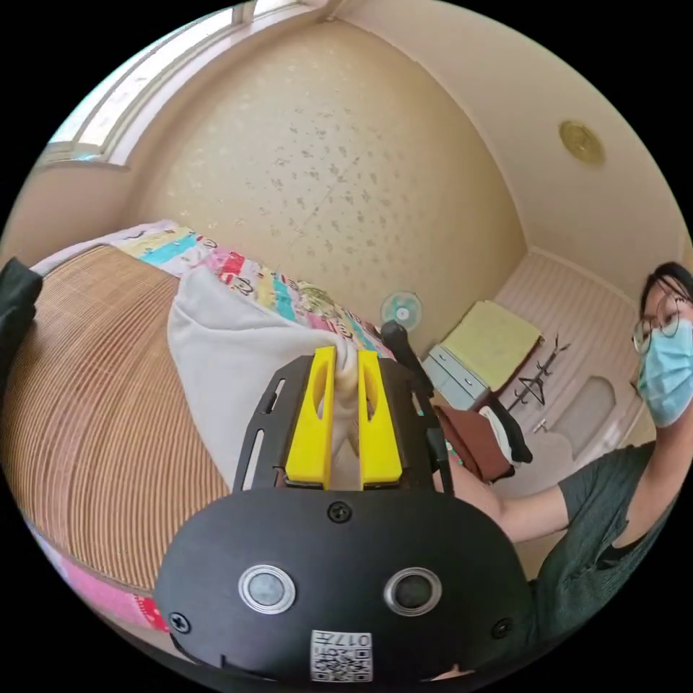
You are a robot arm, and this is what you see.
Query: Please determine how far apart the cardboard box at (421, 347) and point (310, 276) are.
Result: not in frame
